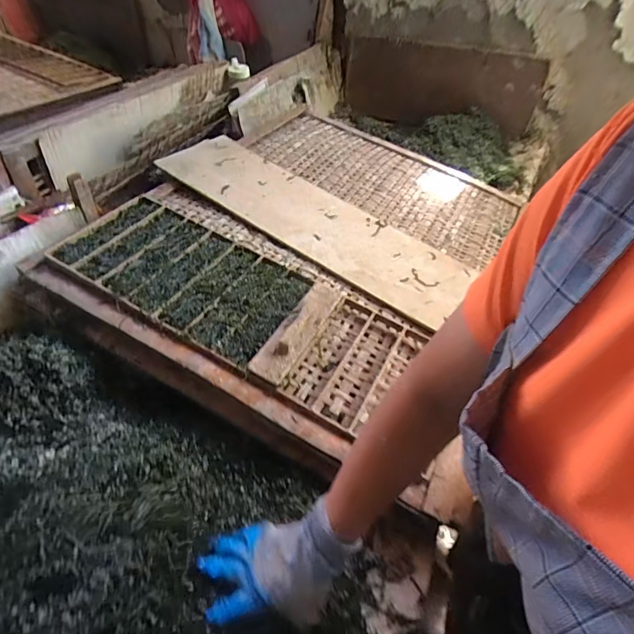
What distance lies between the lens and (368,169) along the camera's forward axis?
112.4cm

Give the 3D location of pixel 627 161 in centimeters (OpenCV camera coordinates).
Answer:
(15.9, -8.0, 20.5)

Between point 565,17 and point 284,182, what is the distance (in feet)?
3.88

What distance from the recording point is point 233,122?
116.1 centimetres

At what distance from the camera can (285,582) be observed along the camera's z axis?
0.42m

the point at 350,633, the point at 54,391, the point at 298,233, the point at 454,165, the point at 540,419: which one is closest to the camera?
the point at 540,419

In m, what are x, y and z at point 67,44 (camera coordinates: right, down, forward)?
(-1.135, -1.241, 1.813)

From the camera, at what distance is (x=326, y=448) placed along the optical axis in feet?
1.82

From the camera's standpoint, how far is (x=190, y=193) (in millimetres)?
888

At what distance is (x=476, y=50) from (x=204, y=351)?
1.72m

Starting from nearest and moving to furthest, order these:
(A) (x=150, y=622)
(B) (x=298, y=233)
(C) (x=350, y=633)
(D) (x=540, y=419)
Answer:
(D) (x=540, y=419) < (A) (x=150, y=622) < (C) (x=350, y=633) < (B) (x=298, y=233)

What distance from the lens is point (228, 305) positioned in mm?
667

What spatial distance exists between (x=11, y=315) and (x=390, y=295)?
687mm

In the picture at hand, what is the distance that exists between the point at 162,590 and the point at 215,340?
0.33m

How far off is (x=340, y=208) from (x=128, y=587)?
2.699 ft

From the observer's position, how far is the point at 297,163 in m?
1.08

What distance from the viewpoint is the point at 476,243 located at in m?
0.99

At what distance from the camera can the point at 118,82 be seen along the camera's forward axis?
64.53 inches

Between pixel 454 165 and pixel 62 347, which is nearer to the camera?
pixel 62 347

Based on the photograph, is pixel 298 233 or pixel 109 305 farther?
pixel 298 233

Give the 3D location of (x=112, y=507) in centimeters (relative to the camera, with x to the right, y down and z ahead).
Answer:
(-23.2, 21.6, 45.1)

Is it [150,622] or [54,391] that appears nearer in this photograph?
[150,622]

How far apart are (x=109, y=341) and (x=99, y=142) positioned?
21.62 inches
